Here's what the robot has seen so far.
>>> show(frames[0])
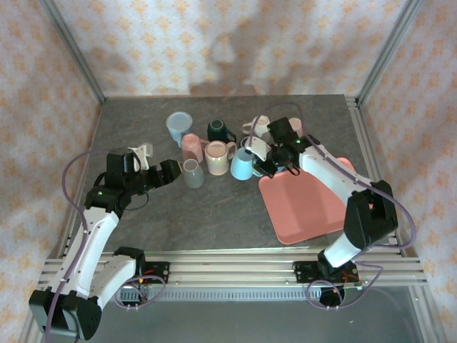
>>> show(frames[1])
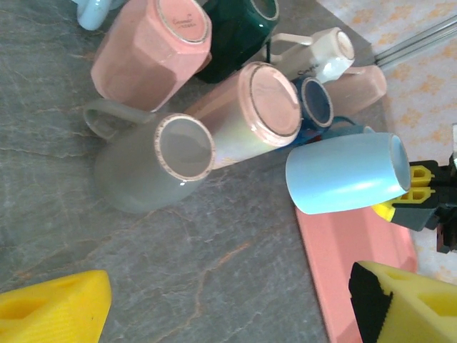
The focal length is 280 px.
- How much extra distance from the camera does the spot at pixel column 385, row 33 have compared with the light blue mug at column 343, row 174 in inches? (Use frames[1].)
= 18.8
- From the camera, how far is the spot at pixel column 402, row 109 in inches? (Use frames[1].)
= 31.4
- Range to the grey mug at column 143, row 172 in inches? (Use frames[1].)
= 8.0
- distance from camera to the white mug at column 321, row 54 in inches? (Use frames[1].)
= 15.6
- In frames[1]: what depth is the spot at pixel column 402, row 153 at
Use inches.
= 10.7
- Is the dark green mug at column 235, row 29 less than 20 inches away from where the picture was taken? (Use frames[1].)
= Yep
